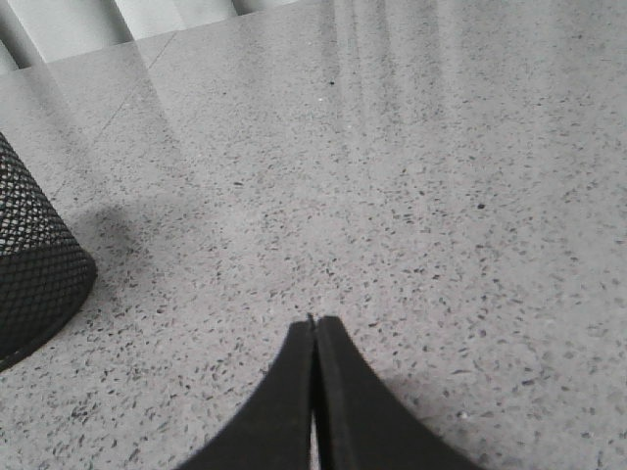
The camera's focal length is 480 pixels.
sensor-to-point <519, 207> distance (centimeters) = 19.6
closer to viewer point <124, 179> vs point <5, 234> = point <5, 234>
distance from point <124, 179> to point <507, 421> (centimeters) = 25.2
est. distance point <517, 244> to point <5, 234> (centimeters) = 19.3
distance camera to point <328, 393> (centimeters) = 8.1
